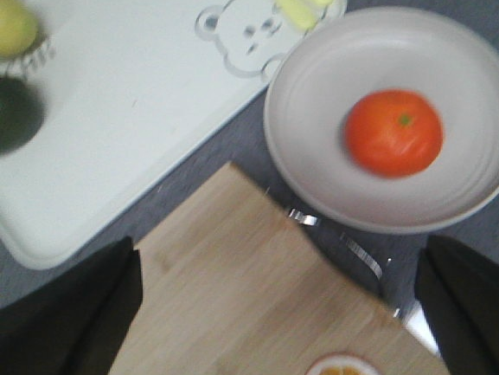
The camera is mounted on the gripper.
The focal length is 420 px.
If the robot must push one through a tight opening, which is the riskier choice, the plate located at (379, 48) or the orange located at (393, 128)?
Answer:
the plate
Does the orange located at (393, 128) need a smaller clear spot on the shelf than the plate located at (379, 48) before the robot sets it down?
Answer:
yes
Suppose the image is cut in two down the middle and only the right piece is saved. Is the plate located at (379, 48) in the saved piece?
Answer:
yes
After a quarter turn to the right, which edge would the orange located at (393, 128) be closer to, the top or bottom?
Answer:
bottom
